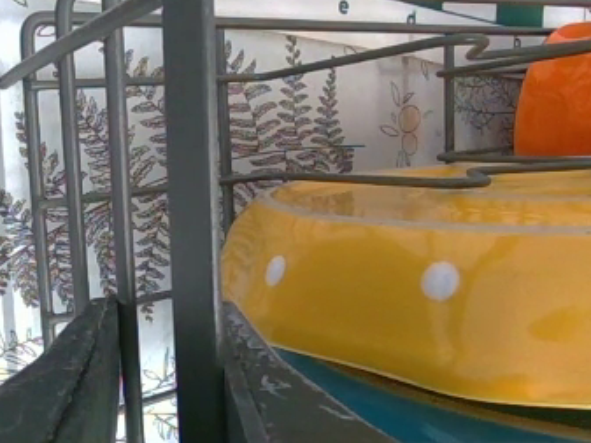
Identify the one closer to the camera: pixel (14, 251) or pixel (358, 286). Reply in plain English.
Going with pixel (358, 286).
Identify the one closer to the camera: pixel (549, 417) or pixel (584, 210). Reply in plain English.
Going with pixel (549, 417).
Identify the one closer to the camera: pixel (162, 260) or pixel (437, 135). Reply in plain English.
Going with pixel (162, 260).
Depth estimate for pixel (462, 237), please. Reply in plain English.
Depth: 13 cm.
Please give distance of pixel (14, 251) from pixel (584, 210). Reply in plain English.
approx 14 cm
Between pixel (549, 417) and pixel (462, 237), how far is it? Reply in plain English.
Straight line: 3 cm.
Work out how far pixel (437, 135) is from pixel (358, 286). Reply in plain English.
About 20 cm.
